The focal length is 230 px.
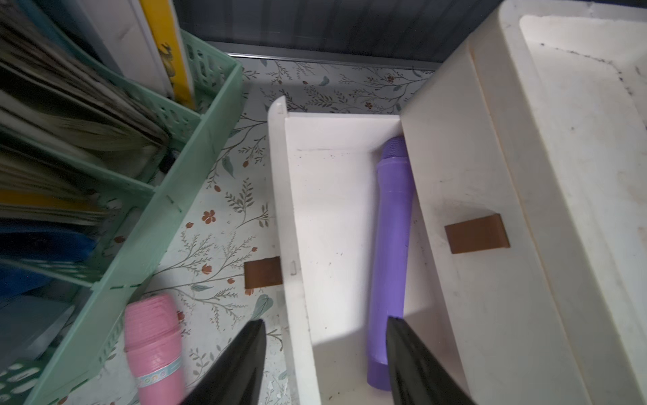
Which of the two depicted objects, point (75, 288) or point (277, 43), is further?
point (277, 43)

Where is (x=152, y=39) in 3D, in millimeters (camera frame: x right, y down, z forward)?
(-172, -153, 228)

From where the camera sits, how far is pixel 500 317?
0.147 metres

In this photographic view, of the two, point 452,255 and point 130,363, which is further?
point 130,363

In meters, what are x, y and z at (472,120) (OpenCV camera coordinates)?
(0.100, -0.051, 0.152)

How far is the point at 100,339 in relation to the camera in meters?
0.201

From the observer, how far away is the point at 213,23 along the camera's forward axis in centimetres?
35.9

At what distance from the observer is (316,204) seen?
0.249 metres

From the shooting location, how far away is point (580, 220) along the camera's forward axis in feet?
0.365

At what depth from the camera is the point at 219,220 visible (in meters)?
0.293

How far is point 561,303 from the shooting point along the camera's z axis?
0.117 metres

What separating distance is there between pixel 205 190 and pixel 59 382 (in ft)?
0.638

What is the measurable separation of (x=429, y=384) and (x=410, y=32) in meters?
0.564

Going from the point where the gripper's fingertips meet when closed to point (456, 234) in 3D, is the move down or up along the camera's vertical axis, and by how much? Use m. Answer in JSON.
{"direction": "up", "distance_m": 0.029}

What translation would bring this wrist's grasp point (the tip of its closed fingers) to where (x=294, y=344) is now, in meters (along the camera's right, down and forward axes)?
(-0.019, 0.037, 0.053)

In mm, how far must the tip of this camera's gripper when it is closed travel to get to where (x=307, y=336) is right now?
66

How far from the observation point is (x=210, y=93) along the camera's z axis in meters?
0.320

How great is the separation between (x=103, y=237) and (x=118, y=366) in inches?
4.95

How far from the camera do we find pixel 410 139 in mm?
206

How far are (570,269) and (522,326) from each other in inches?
1.77

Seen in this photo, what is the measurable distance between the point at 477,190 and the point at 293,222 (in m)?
0.129

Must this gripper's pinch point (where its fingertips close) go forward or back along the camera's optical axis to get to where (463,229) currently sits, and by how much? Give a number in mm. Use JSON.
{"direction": "forward", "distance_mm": 63}

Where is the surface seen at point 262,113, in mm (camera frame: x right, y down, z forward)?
(-94, -129, 352)

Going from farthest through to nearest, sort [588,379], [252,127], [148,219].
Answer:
1. [252,127]
2. [148,219]
3. [588,379]

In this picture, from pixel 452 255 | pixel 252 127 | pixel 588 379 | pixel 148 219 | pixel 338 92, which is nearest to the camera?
pixel 588 379

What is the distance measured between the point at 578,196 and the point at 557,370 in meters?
0.088

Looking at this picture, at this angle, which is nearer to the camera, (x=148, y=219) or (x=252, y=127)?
(x=148, y=219)
